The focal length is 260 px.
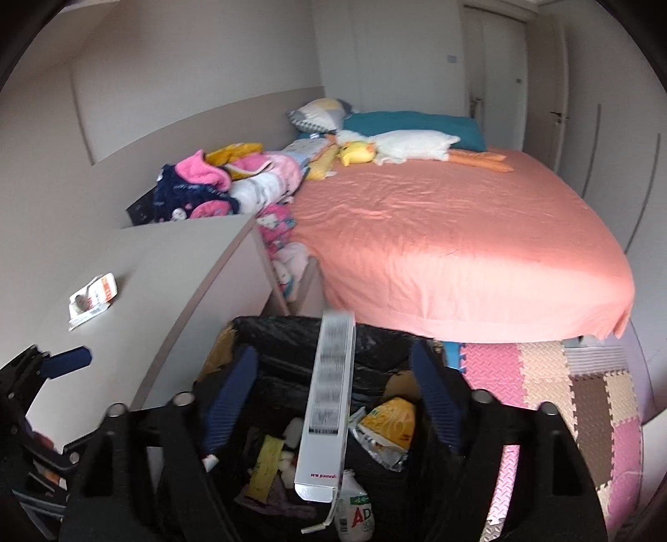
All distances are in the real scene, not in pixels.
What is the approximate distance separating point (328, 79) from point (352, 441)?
2.994 meters

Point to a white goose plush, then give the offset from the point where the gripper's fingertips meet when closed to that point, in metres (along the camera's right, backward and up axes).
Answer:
(400,148), offset (0.387, -1.176, 0.801)

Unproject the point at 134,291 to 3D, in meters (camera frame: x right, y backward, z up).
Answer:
(-0.323, -0.323, -0.017)

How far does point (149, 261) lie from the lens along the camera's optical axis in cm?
37.7

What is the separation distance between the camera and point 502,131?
2.758 metres

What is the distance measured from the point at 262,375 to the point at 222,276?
0.201m

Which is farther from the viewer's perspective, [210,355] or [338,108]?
[338,108]

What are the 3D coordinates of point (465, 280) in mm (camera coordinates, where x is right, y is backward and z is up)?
(429, -758, -1)

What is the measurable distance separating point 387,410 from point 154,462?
375mm

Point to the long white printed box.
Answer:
[327,412]

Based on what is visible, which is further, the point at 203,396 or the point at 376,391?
the point at 376,391

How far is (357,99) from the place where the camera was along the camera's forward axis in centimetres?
226.2

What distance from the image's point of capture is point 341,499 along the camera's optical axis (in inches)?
11.69

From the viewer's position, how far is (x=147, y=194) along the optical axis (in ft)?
2.036

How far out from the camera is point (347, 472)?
1.082 ft

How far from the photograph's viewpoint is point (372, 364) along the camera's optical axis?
1.183ft

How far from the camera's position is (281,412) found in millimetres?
425

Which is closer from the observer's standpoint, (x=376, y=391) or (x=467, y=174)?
(x=376, y=391)

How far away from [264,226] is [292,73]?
5.308 feet
